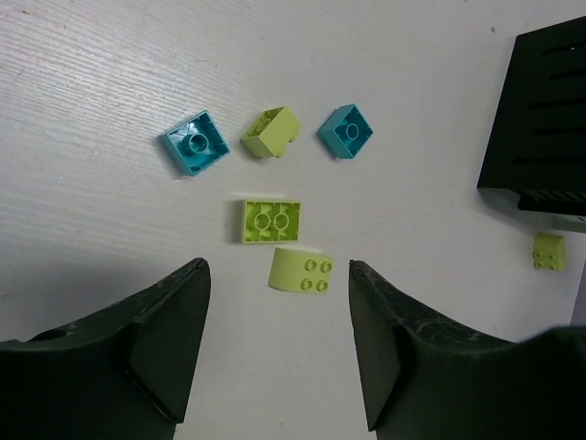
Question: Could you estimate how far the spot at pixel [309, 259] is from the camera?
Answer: It's about 12.2 in away.

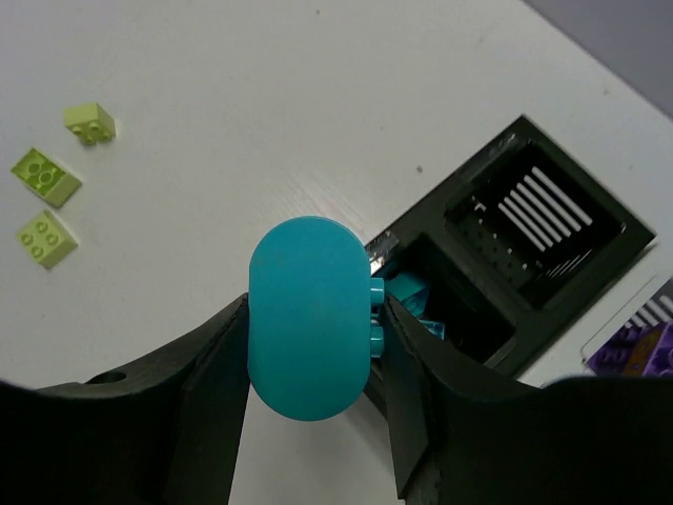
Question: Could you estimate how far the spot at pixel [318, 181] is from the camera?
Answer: It's about 15.3 in away.

